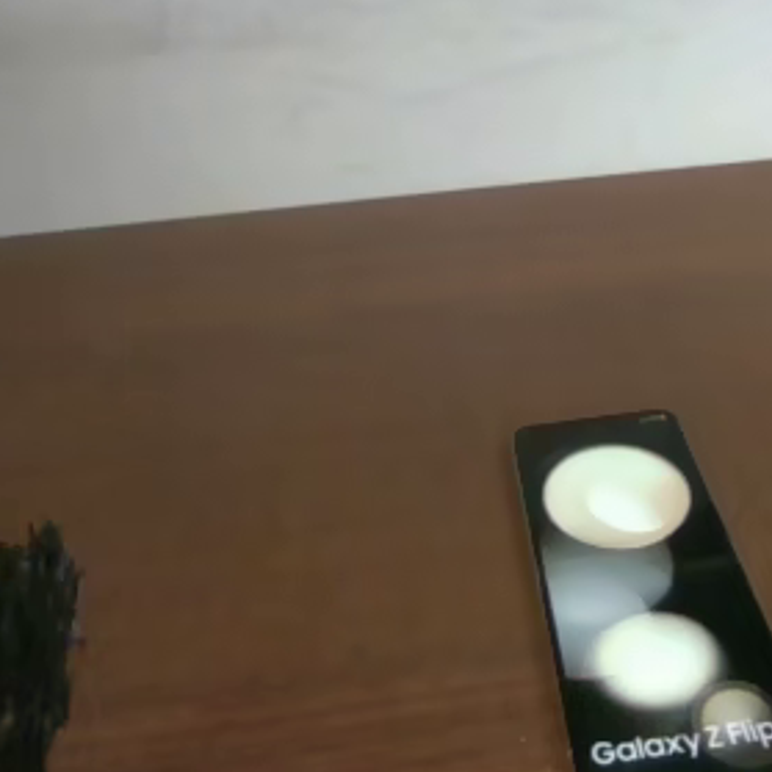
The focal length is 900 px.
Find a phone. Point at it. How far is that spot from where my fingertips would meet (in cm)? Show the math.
Where the fingertips would meet: pixel (498, 607), depth ≈ 9.5 cm
Phone: pixel (682, 698), depth ≈ 27.2 cm
Forward = object depth − fingertip depth = 27.2 − 9.5 = 17.7 cm
Right of the fingertips ≈ 5.4 cm
Down from the fingertips ≈ 9.1 cm
Total distance = √(forward² + right² + down²) = √(17.7² + 5.4² + 9.1²) = 20.6 cm
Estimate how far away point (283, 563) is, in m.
0.34
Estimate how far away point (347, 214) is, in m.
0.61
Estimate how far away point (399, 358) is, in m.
0.46
